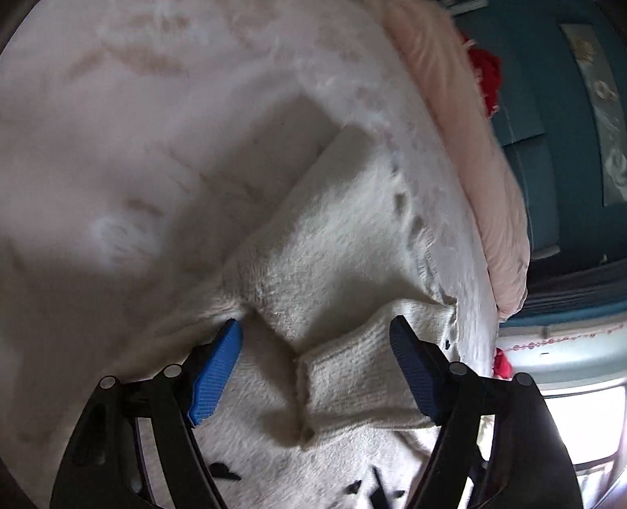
Query: For point <346, 382> and point <411, 83>, which is farther from the camera? Tell me briefly.
Result: Farther: point <411, 83>
Query: For point <468, 319> and point <170, 77>, which is farther from the camera? Tell me briefly.
Result: Farther: point <468, 319>
Query: For point <248, 58> and point <241, 293>, which is farther from the camera? Tell me briefly.
Result: Farther: point <248, 58>
Query: Give the depth of point <213, 455> relative to the camera. Tell me briefly.
Result: 9.5 cm or so.
